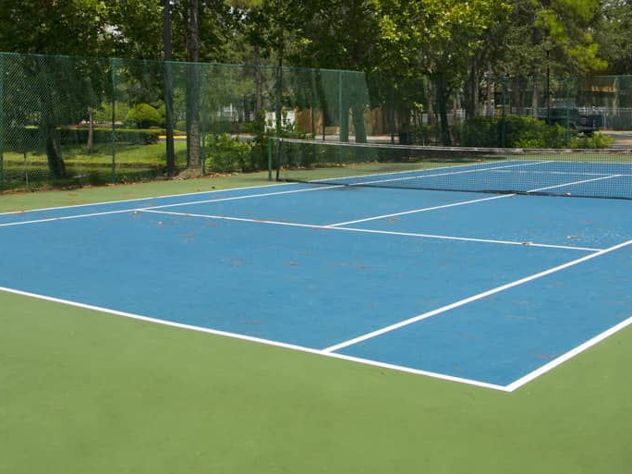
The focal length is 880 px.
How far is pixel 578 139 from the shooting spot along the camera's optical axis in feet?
97.5

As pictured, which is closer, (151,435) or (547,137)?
(151,435)

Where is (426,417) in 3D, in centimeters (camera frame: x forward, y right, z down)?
(462, 56, 89)

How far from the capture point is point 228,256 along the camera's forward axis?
9.47 m

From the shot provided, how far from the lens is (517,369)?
540cm

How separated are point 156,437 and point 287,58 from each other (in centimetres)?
2414

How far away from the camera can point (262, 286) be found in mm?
7906

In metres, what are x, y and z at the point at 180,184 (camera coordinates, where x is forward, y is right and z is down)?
(18.78, -2.88, -1.17)

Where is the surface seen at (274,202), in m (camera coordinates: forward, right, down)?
(14.78, -0.68, -0.61)

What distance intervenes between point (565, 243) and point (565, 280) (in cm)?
225

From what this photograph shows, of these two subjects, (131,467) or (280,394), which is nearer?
(131,467)

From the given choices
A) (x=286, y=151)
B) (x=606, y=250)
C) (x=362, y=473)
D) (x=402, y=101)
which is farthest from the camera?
(x=402, y=101)

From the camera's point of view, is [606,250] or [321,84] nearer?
[606,250]

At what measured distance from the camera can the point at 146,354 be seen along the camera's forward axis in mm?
5840

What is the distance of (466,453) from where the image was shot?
4.17 meters

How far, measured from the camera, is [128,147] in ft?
65.6

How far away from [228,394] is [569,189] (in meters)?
12.8

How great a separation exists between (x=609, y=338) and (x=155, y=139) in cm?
1674

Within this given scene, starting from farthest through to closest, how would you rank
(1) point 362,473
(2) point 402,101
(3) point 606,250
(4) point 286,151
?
(2) point 402,101 → (4) point 286,151 → (3) point 606,250 → (1) point 362,473

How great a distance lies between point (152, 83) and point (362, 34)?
7.54 meters

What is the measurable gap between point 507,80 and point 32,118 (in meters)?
18.9

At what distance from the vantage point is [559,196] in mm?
15408

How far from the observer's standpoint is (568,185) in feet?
57.8
